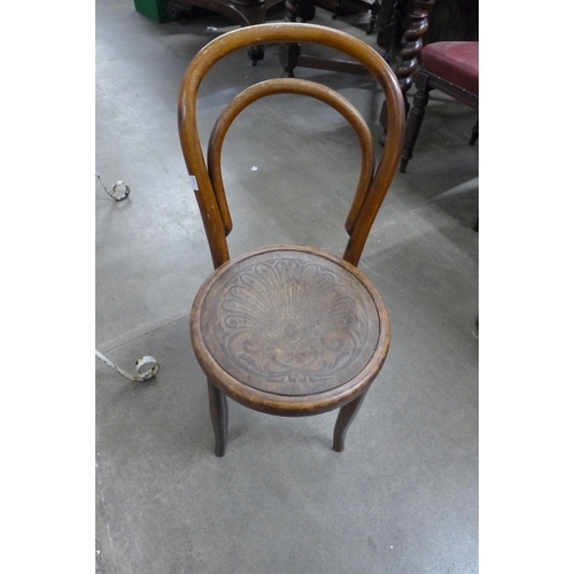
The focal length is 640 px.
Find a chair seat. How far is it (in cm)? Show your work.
Position in the image: (289, 331)
Endpoints: (193, 317), (388, 342)
Size in pixels = √((388 - 193)² + (342 - 317)²) = 197 px
True size ≈ 31.6 cm
Distance from the camera = focal length × true size / size in pixels = 640 × 31.6 / 197 = 102.7 cm
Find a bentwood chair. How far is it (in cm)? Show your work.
Position in the image: (289, 288)
Endpoints: (286, 23), (289, 416)
Size in pixels = √((289 - 286)² + (416 - 23)²) = 393 px
True size ≈ 63.3 cm
Distance from the camera = focal length × true size / size in pixels = 640 × 63.3 / 393 = 103.1 cm
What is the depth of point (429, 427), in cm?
134.1
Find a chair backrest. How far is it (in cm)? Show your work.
Position in the image: (288, 85)
Endpoints: (180, 126), (403, 129)
Size in pixels = √((403 - 180)² + (129 - 126)²) = 223 px
True size ≈ 36.1 cm
Distance from the camera = focal length × true size / size in pixels = 640 × 36.1 / 223 = 103.6 cm
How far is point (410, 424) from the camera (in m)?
1.342
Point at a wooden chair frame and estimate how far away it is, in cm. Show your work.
Position in the image: (223, 219)
Endpoints: (285, 412), (292, 23)
Size in pixels = √((292 - 285)² + (412 - 23)²) = 389 px
True size ≈ 62.7 cm
Distance from the camera = focal length × true size / size in pixels = 640 × 62.7 / 389 = 103.2 cm
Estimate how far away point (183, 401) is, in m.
1.348
